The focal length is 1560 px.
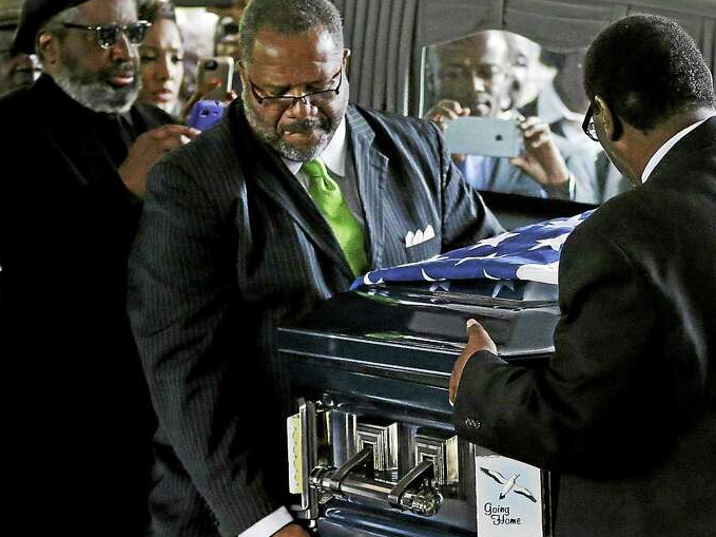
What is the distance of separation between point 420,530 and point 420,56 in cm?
140

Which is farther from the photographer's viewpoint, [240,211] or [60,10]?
[60,10]

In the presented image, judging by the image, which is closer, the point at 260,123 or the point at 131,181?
the point at 260,123

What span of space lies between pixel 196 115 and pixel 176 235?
1.00 m

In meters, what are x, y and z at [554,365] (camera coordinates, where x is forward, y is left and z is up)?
(2.22, -0.28, -0.14)

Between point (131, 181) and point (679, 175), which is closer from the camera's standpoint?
point (679, 175)

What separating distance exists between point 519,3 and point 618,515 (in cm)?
163

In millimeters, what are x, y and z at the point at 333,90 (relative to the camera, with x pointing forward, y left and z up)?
(2768, 43, 317)

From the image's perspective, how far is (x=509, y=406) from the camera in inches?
88.5

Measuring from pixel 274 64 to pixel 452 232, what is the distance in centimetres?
62

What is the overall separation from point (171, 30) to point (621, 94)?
8.06ft

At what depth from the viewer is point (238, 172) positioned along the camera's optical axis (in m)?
2.77

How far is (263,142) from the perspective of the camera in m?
2.83

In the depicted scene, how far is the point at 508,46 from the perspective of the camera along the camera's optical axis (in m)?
3.58

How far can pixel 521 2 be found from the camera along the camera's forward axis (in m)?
3.56

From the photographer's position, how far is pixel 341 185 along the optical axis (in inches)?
117

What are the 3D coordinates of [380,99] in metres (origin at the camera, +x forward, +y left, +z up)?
(3.68, -0.05, 0.40)

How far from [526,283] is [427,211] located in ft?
1.38

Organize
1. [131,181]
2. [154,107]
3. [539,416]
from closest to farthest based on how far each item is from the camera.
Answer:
1. [539,416]
2. [131,181]
3. [154,107]

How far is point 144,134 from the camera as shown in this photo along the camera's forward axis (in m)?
3.53

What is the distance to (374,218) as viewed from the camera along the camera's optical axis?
117 inches

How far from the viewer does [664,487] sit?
222cm

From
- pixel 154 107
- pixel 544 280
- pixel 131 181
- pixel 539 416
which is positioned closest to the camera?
pixel 539 416
